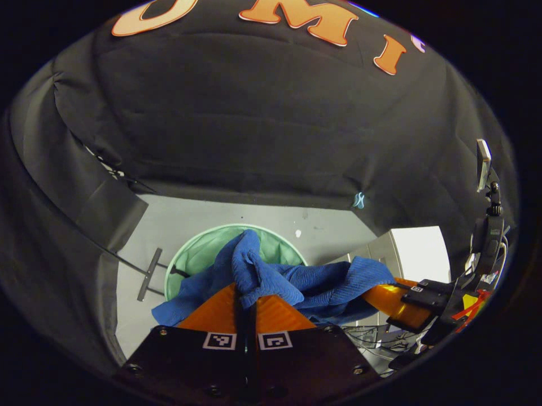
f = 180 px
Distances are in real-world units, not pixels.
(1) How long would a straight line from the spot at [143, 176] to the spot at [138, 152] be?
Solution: Approx. 19.4 cm.
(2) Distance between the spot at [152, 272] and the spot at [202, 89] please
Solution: Approx. 93.9 cm.
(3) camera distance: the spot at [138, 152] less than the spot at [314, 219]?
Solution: Yes.
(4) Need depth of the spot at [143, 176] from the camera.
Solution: Approx. 76.7 cm.
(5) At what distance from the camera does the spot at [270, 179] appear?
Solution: Approx. 87.0 cm.
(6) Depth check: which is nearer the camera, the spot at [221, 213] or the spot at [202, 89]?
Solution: The spot at [202, 89].
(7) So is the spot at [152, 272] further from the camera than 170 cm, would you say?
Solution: No.
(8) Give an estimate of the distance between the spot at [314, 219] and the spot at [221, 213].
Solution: Approx. 57.9 cm.
